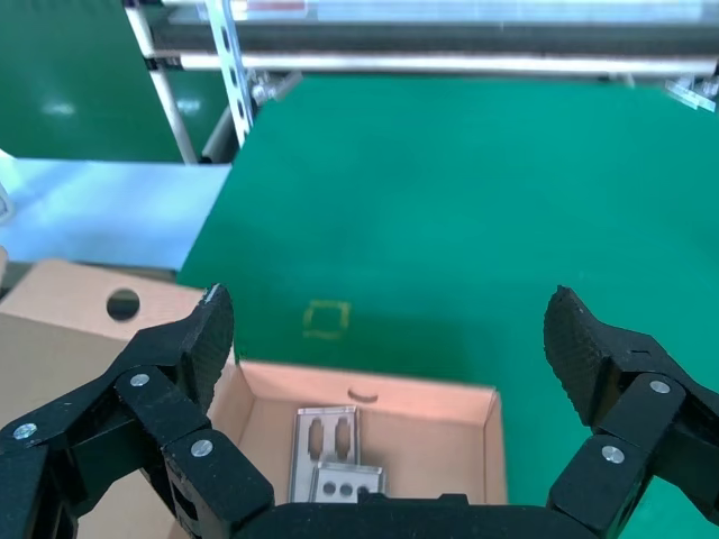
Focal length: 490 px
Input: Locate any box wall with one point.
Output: x=427, y=410
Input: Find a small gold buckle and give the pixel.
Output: Not in the image
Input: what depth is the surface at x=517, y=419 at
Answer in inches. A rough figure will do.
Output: 14
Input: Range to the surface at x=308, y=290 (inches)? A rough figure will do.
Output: 17
